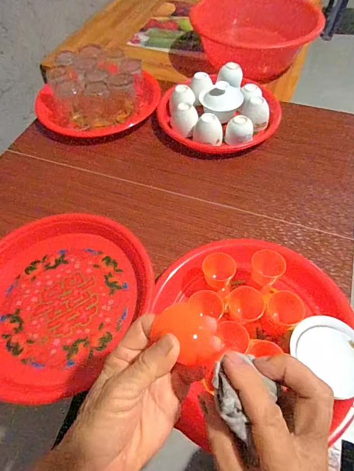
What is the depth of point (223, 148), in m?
0.568
